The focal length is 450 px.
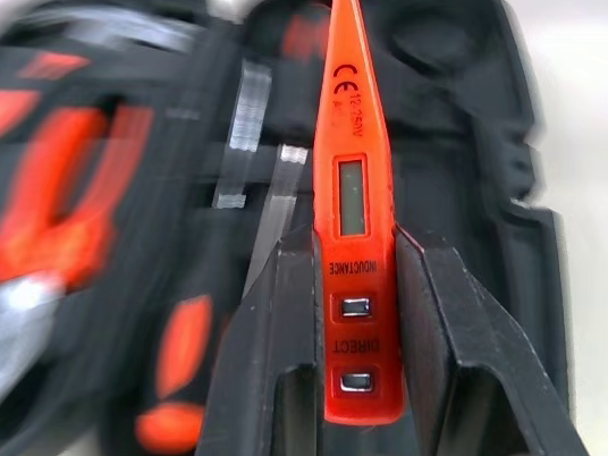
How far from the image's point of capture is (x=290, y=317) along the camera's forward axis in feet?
0.215

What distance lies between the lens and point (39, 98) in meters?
0.208

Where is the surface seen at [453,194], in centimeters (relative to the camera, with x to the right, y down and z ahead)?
(5.7, -1.3, 16.8)

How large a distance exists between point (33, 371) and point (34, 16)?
20.2 cm

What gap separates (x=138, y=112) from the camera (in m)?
0.194

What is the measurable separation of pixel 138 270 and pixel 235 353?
4.00 inches

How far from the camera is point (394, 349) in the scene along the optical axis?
85 mm

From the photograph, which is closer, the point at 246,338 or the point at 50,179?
the point at 246,338

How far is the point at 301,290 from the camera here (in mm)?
71

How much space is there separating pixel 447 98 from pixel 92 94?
0.530 feet

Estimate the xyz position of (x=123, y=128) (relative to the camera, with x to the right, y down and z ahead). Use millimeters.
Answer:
(-77, -43, 191)

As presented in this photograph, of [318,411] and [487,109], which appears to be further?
[487,109]

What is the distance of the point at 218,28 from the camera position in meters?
0.215

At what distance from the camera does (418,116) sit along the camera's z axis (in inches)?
7.28

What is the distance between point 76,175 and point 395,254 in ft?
0.496

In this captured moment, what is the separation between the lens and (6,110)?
20.3cm

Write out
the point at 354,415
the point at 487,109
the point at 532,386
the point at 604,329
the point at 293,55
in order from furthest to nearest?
the point at 293,55 → the point at 487,109 → the point at 604,329 → the point at 354,415 → the point at 532,386

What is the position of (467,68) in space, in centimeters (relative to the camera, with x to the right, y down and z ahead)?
(7.1, -6.9, 18.9)

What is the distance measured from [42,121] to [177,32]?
0.256 feet

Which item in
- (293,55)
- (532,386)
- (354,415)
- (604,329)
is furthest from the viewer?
(293,55)

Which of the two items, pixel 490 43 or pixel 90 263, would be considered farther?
pixel 490 43

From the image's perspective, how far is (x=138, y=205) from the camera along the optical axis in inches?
6.53
